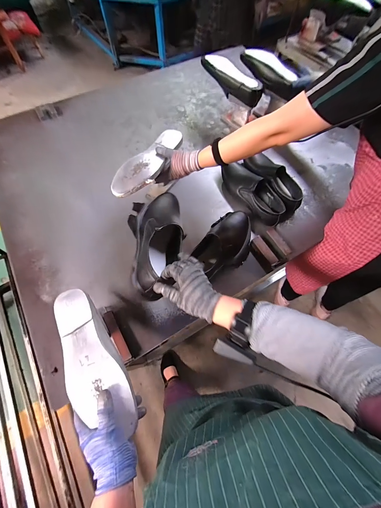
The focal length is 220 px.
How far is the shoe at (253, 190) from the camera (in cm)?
75.9
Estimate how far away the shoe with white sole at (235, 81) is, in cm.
84.3
